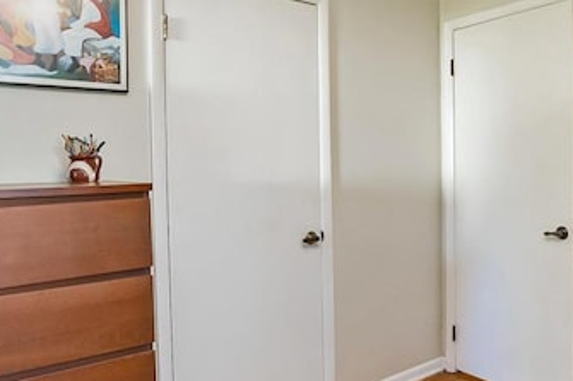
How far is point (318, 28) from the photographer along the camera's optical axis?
8.43 ft

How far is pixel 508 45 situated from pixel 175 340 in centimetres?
218

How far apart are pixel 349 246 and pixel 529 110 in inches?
46.2

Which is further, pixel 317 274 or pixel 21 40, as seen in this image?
pixel 317 274

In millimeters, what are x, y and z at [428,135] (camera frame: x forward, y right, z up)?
(3024, 843, 325)

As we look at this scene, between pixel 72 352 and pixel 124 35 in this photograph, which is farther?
pixel 124 35

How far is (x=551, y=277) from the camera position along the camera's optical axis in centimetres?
258

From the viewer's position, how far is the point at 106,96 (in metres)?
2.07

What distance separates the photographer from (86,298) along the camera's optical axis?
1639 mm

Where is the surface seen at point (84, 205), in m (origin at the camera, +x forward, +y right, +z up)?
(1.62, -0.58, -0.04)

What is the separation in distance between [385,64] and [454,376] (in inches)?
73.6

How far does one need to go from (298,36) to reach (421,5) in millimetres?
915

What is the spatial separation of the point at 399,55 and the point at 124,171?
1.62 meters

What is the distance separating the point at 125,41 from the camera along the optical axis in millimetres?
2090

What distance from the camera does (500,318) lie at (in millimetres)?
2865

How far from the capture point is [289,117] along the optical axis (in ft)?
8.24

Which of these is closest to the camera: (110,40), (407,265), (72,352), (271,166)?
(72,352)

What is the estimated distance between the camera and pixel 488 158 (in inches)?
111

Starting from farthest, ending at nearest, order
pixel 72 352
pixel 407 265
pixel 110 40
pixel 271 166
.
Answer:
pixel 407 265 → pixel 271 166 → pixel 110 40 → pixel 72 352

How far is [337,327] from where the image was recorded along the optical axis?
9.02ft

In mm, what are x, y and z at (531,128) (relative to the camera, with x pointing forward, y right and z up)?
(2597, 1270, 319)

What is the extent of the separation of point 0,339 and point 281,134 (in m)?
1.38

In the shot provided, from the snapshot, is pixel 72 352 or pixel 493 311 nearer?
pixel 72 352
